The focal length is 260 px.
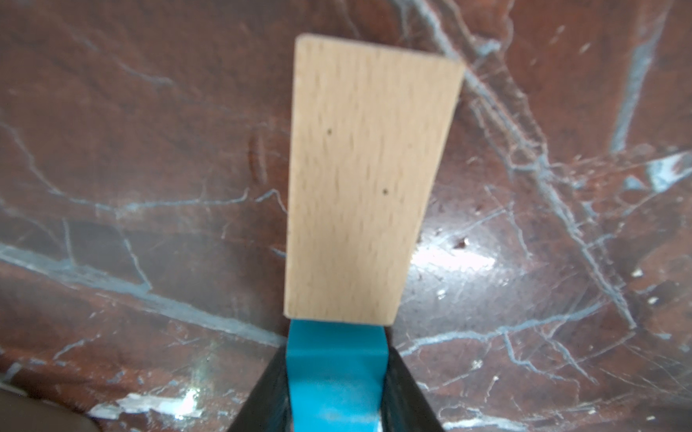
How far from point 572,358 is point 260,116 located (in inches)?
5.35

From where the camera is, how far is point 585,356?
10.5 cm

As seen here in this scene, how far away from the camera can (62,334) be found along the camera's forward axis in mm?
86

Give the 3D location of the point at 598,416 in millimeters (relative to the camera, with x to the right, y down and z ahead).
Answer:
(113, 84, 124)

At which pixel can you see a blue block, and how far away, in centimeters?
(335,340), 7.9 centimeters

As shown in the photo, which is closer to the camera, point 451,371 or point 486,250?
point 486,250

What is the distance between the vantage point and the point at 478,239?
7.8 centimetres

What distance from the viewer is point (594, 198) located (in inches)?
2.94

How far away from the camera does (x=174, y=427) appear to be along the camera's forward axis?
0.371 feet

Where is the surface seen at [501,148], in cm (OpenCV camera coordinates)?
(3.9, -1.6, 6.7)

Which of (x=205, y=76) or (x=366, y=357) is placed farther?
(x=366, y=357)

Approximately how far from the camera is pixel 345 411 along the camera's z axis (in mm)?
87

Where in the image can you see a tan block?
[365,181]

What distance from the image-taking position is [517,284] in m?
0.087

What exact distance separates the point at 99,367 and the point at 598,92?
171mm

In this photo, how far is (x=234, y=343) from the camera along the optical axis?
9.2 cm

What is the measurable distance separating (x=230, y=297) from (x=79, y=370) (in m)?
0.069

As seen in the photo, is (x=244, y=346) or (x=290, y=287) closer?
(x=290, y=287)

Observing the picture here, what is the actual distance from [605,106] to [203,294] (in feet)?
0.384
